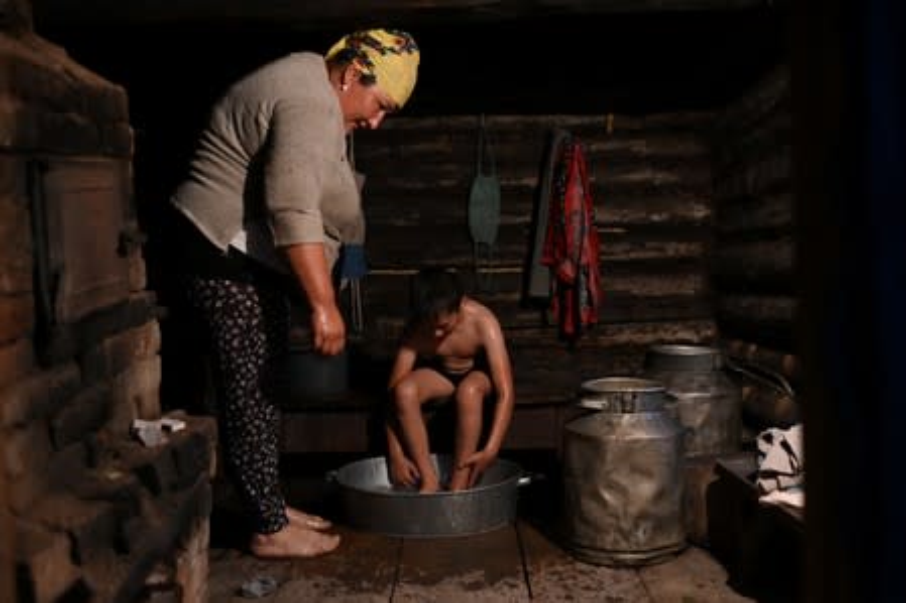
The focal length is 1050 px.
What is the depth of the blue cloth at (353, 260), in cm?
717.0
